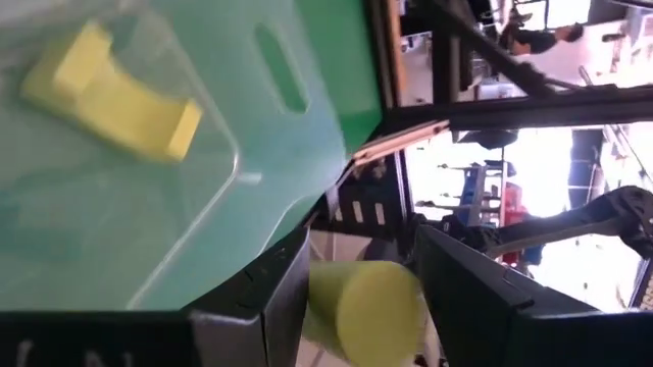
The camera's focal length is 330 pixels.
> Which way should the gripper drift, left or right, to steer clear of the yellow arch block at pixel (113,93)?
right
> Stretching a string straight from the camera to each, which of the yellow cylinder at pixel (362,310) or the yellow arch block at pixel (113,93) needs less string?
the yellow cylinder
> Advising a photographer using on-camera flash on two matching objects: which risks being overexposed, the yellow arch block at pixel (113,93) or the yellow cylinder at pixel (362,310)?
the yellow cylinder
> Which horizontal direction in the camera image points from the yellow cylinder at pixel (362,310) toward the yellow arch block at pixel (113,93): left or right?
left
